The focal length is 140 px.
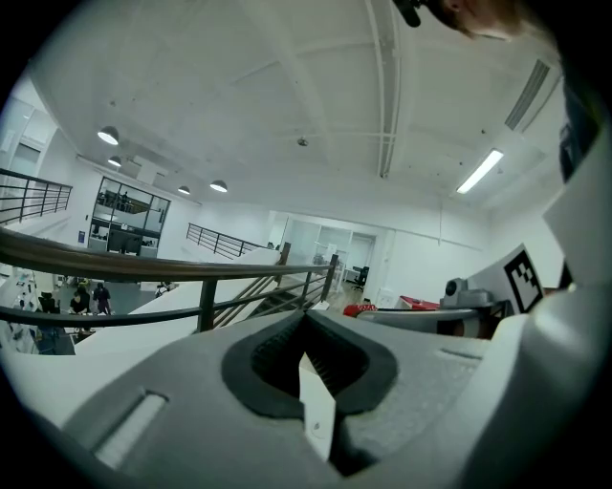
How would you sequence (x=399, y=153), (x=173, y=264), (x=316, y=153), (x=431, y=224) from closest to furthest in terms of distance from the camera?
(x=173, y=264) < (x=399, y=153) < (x=431, y=224) < (x=316, y=153)

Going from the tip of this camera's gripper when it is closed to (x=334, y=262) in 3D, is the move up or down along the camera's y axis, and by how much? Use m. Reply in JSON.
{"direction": "down", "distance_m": 0.464}

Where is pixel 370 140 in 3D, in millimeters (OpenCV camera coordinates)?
(1351, -2100, 2499)

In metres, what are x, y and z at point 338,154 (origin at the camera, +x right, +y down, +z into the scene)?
(0.815, -2.201, 3.266)

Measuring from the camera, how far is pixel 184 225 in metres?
6.389

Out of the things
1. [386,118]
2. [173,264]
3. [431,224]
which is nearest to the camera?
[173,264]

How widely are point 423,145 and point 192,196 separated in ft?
29.264

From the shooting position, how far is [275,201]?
4.487 metres

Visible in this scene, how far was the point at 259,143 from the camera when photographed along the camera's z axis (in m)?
3.482

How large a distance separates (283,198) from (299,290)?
2920mm

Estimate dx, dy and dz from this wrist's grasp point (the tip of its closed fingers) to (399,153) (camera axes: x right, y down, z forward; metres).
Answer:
(1.886, -1.842, 2.241)

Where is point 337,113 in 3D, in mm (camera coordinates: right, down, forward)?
(574, -2351, 2090)

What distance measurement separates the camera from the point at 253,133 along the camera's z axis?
3073mm

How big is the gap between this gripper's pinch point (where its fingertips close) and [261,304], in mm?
3815

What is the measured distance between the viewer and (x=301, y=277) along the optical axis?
17.263 feet

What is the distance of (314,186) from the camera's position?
399.8 cm

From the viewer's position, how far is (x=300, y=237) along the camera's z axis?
622.0 cm

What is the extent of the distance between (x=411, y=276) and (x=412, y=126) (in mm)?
3114

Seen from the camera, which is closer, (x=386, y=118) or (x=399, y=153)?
(x=386, y=118)

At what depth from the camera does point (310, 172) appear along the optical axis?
13.466 feet

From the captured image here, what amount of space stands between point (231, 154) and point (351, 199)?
13.413ft

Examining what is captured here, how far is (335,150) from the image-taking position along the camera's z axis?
3.154 m

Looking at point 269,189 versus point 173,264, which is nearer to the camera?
point 173,264

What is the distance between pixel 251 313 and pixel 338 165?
4452mm

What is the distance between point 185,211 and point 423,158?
9.728 metres

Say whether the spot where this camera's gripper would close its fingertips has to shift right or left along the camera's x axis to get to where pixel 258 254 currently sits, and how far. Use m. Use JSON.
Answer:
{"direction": "left", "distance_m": 1.096}

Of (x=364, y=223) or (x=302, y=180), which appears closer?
(x=364, y=223)
